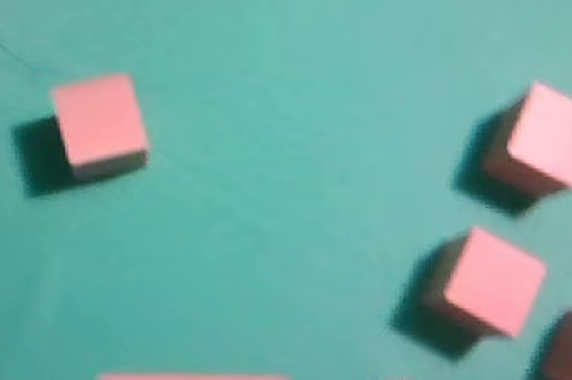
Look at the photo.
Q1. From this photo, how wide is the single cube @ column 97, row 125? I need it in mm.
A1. 32

